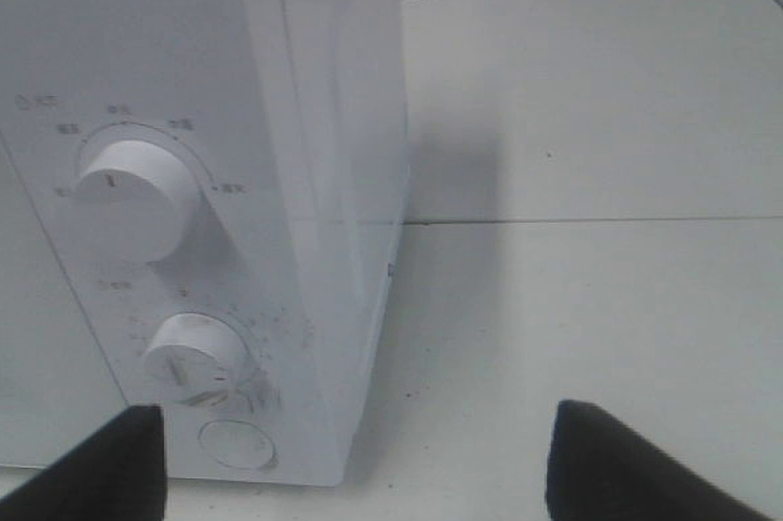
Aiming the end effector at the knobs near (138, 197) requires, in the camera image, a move up.
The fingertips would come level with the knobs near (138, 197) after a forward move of 104 mm.
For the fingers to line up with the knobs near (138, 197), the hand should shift 66 mm left.
